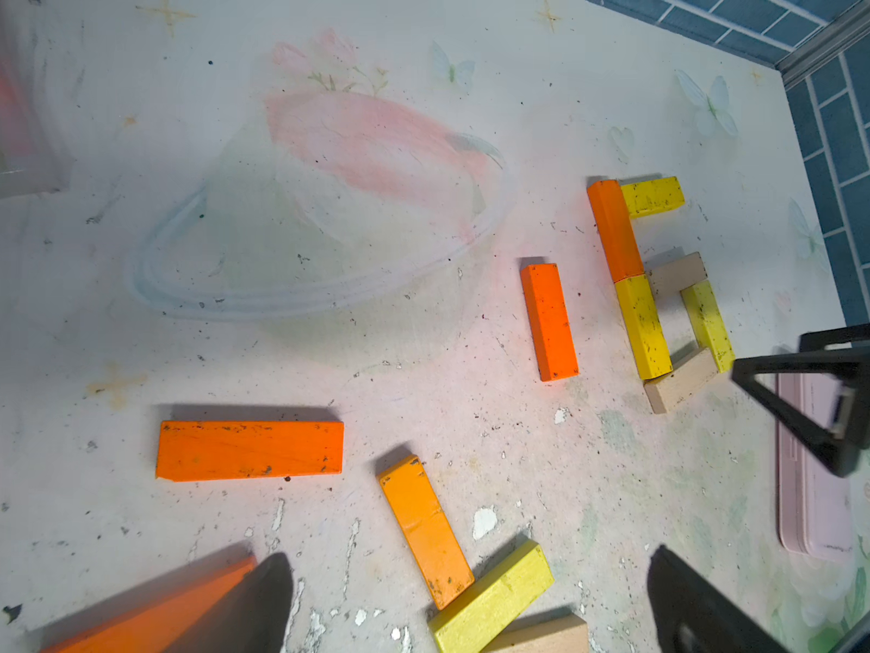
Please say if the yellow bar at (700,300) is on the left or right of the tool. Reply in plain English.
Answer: Measured against the claw, the yellow bar at (700,300) lies right.
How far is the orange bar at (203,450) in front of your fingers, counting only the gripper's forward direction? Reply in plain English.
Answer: Moving straight along its axis, the tool tip reaches the level of the orange bar at (203,450) after 9 centimetres.
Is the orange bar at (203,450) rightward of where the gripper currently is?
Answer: nope
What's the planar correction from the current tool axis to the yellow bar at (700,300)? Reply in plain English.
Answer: The alignment correction needed for the yellow bar at (700,300) in the gripper's own frame is 24 centimetres to the right and 4 centimetres down.
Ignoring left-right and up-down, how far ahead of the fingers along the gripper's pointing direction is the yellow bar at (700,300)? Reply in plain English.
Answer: The gripper's remaining advance to be level with the yellow bar at (700,300) is 29 centimetres.
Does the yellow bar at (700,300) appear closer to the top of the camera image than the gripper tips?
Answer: Yep.
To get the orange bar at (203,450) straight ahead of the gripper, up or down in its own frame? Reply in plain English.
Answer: In the tool frame, pointing straight at the orange bar at (203,450) requires the gripper to move down.
